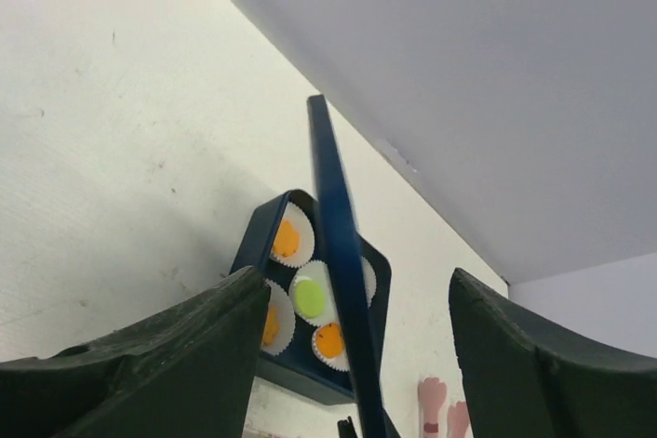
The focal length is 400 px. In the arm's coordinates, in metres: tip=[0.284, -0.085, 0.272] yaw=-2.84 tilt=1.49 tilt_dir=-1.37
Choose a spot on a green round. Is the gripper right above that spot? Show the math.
Green round: pixel (308, 293)
Spot straight below the gripper: (86, 368)
Offset right in the picture ≈ 0.192 m
Offset up in the picture ≈ 0.119 m
Picture right, in the arm's axes = (cos(yaw), sin(yaw)) = (cos(-2.84), sin(-2.84)) = (-0.955, -0.297)
Picture up, in the arm's axes = (-sin(yaw), cos(yaw)) = (0.297, -0.955)
Move = offset right × picture right + offset up × picture up = 0.192 × (-0.955, -0.297) + 0.119 × (0.297, -0.955) = (-0.148, -0.171) m
Target = tip + move = (0.284, -0.085) + (-0.148, -0.171) = (0.136, -0.256) m
Distance to move = √((-0.148)² + (-0.171)²) = 0.226 m
Lined up (within 0.02 m)? 0.226 ≥ 0.02, so no
